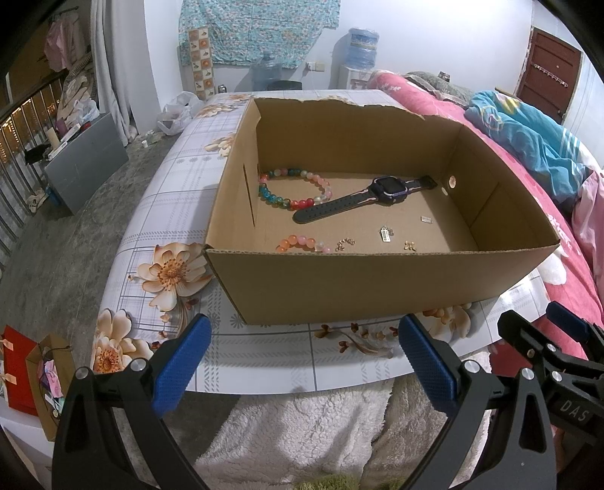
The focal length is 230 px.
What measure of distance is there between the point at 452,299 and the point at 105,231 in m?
1.27

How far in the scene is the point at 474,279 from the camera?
138mm

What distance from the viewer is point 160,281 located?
20.8cm

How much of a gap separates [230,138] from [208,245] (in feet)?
1.18

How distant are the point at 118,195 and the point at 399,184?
4.485ft

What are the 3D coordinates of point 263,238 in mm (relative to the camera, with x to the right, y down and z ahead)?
(-41, -17, 246)

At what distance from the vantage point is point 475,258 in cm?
10.7

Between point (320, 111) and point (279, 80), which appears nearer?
point (320, 111)

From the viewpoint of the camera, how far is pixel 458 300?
0.608ft

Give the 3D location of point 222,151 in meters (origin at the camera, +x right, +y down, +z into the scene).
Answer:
(-0.136, -0.175, 0.351)

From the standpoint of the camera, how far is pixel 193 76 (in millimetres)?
1385

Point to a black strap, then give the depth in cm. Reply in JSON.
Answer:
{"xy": [362, 198], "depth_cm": 27.7}

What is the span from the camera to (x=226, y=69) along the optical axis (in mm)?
1471

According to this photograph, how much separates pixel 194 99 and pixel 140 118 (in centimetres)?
46.9

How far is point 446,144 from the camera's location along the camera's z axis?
0.27 m

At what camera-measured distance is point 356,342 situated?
187mm

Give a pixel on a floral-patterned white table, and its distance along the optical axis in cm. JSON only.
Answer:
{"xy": [264, 346], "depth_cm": 18.3}

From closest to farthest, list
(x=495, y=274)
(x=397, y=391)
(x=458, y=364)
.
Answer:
(x=458, y=364) → (x=495, y=274) → (x=397, y=391)

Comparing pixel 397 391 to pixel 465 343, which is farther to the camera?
pixel 397 391

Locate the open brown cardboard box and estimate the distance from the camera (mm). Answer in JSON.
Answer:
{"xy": [377, 286], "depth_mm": 132}

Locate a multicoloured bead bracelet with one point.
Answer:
(295, 190)
